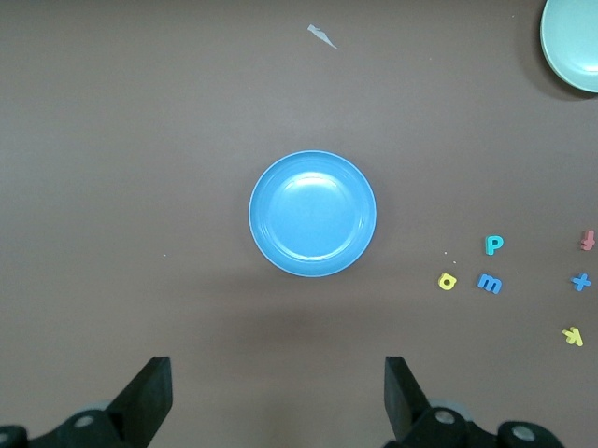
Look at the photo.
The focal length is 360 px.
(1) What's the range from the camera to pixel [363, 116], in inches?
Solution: Its depth is about 22.4 inches.
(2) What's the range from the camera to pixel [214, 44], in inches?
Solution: Its depth is about 22.0 inches.
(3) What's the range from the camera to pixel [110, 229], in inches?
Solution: Its depth is about 23.3 inches.
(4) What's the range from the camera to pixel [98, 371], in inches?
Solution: Its depth is about 24.4 inches.
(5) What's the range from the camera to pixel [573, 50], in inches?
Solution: Its depth is about 21.7 inches.
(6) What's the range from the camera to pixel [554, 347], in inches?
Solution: Its depth is about 24.0 inches.
